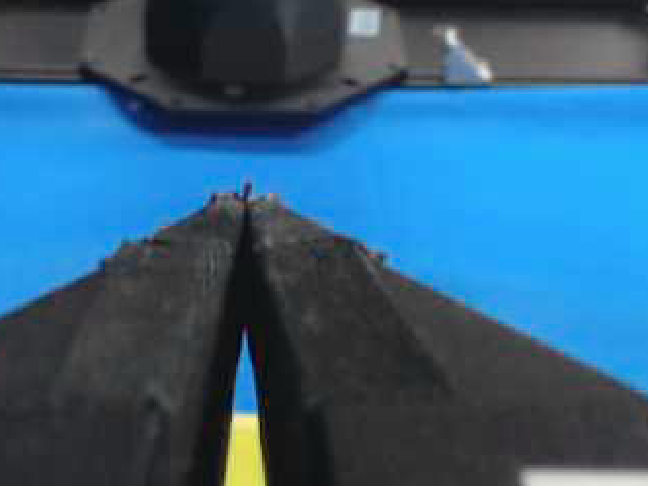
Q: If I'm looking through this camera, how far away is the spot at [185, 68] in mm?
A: about 754 millimetres
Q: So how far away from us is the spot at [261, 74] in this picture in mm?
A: about 745 millimetres
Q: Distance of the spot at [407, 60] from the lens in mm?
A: about 791 millimetres
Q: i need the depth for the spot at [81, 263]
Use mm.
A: about 640 millimetres
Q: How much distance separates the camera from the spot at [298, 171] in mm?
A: about 713 millimetres
